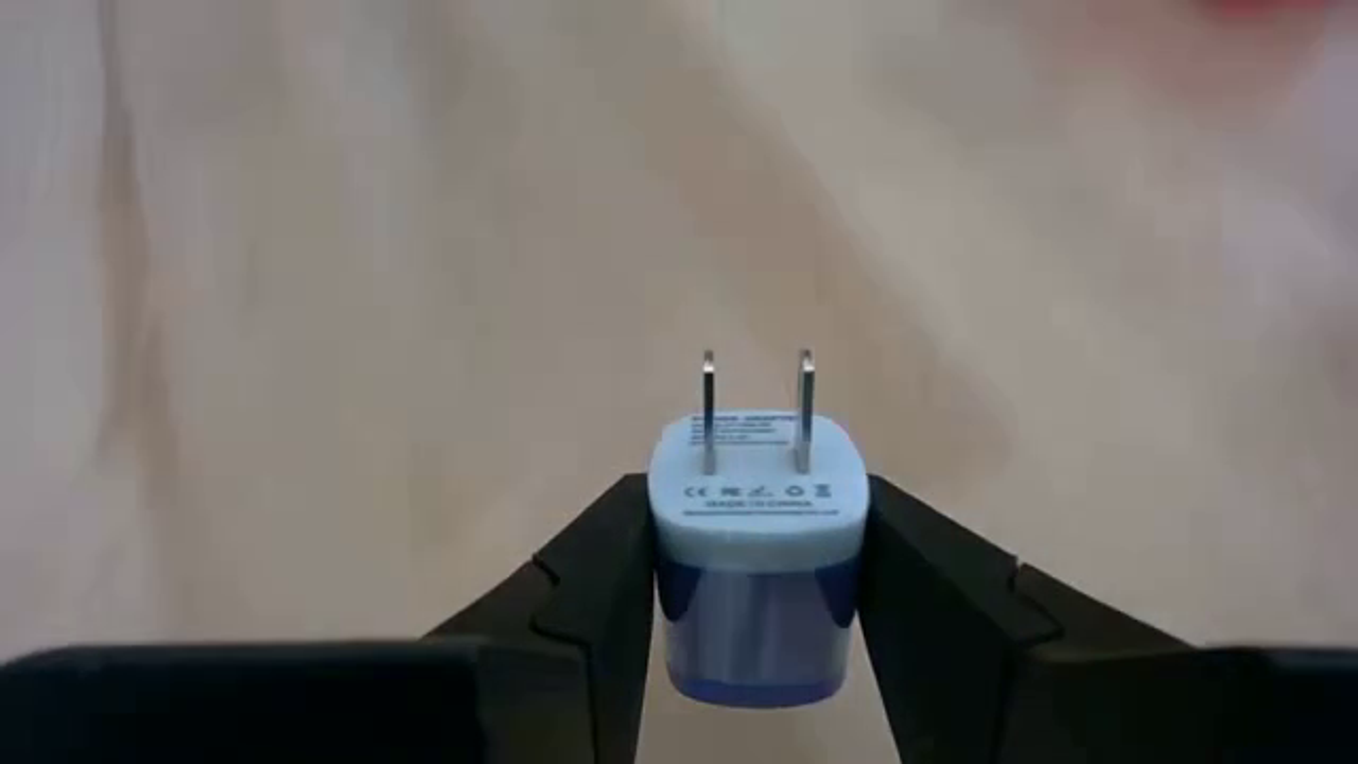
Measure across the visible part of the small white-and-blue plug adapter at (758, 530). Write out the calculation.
Physical size ~ 4.2 cm
Edge pixels: (758, 410), (758, 707)
Apparent size = 707 - 410 = 297 px
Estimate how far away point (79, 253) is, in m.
0.19
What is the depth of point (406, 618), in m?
0.14
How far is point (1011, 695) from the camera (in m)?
0.06
